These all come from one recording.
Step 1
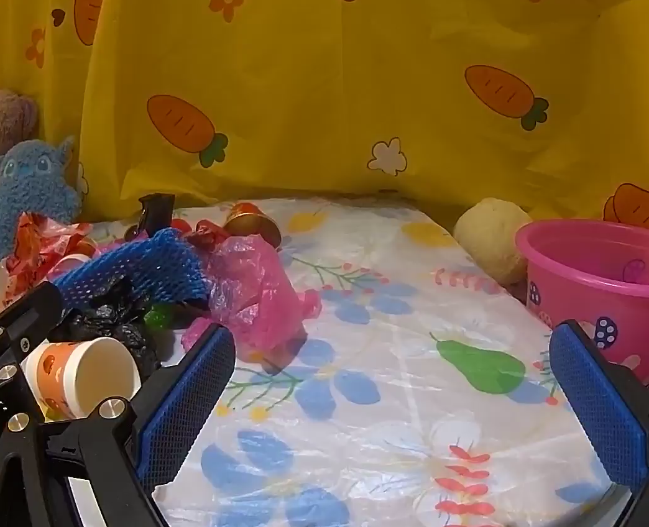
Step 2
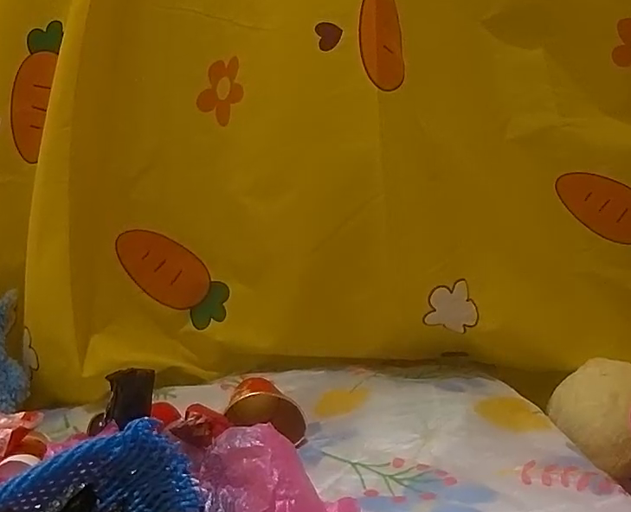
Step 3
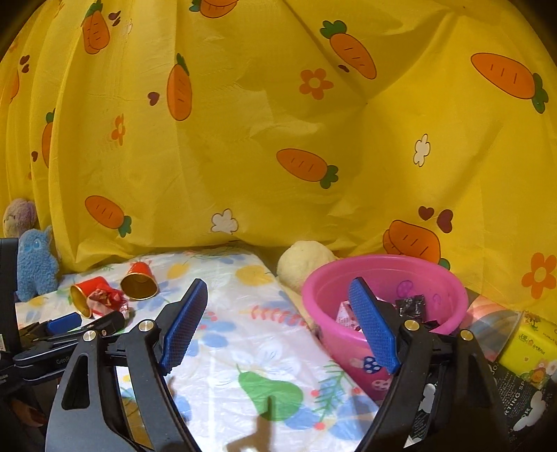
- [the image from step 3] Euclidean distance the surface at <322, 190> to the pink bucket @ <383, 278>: 11.7 inches
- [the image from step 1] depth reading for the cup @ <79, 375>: 8.2 inches
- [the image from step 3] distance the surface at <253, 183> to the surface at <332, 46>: 15.6 inches
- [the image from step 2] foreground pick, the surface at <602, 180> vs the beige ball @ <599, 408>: the beige ball @ <599, 408>
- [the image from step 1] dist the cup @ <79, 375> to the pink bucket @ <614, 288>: 15.7 inches
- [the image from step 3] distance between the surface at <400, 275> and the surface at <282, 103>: 18.6 inches
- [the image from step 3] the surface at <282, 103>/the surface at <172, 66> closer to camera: the surface at <172, 66>
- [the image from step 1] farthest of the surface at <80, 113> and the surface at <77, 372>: the surface at <80, 113>
